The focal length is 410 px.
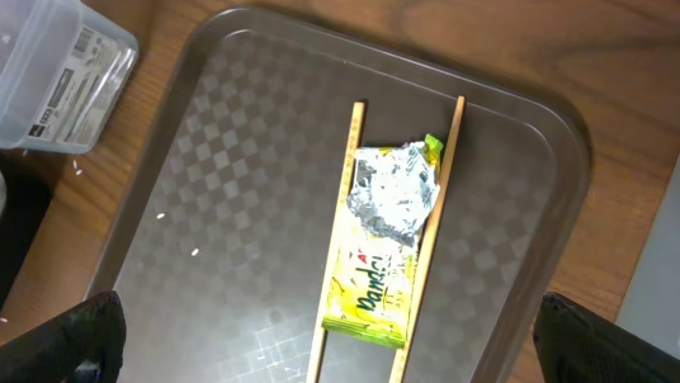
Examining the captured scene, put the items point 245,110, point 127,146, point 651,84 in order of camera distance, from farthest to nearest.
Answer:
point 127,146, point 245,110, point 651,84

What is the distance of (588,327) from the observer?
75 millimetres

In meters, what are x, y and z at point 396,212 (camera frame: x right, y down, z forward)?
(0.036, 0.013, 0.269)

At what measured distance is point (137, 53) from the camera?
34.1 centimetres

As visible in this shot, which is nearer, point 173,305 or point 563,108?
point 563,108

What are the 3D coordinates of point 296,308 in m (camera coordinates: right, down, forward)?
(-0.032, 0.084, 0.299)

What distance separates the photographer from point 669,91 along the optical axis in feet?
0.829

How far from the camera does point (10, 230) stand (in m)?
0.333

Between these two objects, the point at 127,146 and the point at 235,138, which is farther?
the point at 127,146

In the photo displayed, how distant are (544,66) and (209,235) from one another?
0.267 m

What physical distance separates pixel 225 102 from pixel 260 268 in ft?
0.433

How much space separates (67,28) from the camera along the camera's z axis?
0.892 feet

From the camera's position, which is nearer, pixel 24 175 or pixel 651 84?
pixel 651 84

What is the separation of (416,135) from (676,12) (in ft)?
0.578

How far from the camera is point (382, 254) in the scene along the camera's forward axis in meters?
0.278

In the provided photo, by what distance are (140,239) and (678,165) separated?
0.379m

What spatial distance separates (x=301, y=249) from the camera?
30.0cm

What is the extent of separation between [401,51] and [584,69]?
11.9 cm

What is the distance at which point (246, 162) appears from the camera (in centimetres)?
31.4

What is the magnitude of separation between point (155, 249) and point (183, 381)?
0.103 meters

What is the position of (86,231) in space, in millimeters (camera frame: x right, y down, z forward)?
(-216, 34, 348)

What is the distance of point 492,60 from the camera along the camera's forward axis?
0.909ft

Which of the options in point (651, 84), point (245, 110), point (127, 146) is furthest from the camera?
point (127, 146)
